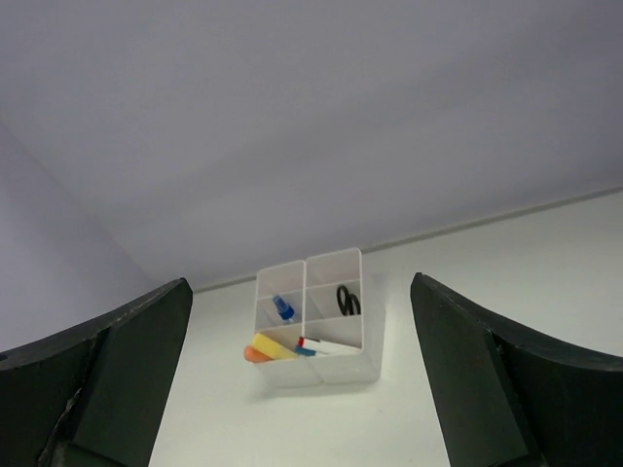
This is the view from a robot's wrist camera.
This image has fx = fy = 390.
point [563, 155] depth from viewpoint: 622 millimetres
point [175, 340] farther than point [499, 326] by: 41 millimetres
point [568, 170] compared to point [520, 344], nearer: Point [520, 344]
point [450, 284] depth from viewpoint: 631 millimetres
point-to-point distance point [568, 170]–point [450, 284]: 276 millimetres
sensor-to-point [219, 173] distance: 802 millimetres
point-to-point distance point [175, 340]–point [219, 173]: 704 millimetres
